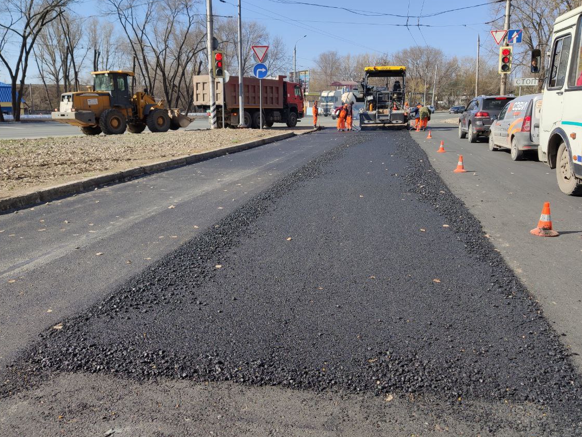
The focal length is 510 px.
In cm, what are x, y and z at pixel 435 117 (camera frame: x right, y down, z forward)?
(1508, -1047, 5221)

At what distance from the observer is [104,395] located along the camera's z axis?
2751mm

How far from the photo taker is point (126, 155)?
13.0 metres

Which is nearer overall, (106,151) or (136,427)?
(136,427)

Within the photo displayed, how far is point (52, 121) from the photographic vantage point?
50.5 meters

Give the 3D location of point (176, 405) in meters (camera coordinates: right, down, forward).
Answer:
(-0.59, 0.97, 2.66)

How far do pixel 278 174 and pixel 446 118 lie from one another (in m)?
42.9

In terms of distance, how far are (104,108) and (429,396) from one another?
72.8 feet

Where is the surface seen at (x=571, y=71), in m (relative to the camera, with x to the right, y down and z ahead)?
(4.51, -2.36, 7.99)

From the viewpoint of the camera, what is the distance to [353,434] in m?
2.44

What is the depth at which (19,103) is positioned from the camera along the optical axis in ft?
155

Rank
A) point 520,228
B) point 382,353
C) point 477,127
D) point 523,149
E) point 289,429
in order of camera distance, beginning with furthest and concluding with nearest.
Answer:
point 477,127 > point 523,149 > point 520,228 > point 382,353 > point 289,429

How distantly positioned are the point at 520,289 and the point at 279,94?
2733cm

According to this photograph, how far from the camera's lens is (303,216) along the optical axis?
672cm

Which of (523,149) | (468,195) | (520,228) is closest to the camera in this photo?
(520,228)

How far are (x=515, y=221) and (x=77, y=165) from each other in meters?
8.93

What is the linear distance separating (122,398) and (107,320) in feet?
3.35

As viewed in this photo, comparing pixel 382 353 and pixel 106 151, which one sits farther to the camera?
pixel 106 151

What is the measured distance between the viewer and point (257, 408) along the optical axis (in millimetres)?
2629

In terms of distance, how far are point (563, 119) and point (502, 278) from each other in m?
5.06

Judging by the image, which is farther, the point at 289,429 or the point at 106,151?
the point at 106,151

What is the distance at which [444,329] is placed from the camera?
3.43 meters

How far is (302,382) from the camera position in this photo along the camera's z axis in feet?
9.32
